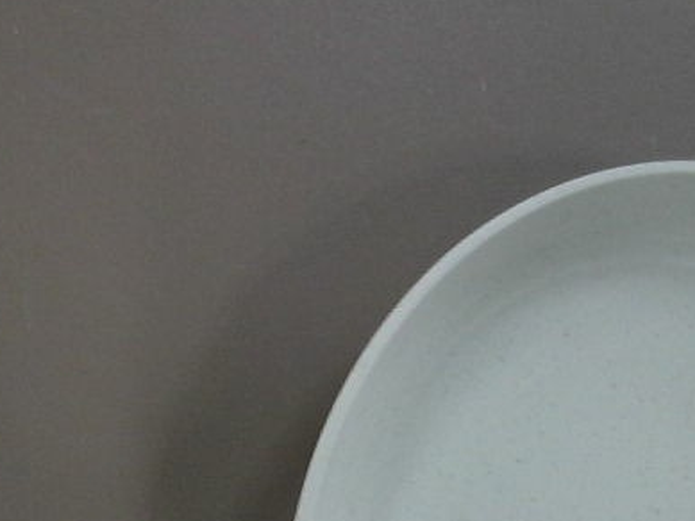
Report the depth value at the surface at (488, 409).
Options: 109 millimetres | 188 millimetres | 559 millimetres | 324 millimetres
188 millimetres
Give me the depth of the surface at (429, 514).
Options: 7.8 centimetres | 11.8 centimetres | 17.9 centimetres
17.9 centimetres
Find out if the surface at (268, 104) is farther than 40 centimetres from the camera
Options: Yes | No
No
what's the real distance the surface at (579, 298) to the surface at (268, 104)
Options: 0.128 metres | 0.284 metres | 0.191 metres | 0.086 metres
0.086 metres
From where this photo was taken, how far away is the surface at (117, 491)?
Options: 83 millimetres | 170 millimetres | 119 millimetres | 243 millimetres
170 millimetres
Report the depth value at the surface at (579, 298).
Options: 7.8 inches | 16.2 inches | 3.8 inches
7.8 inches
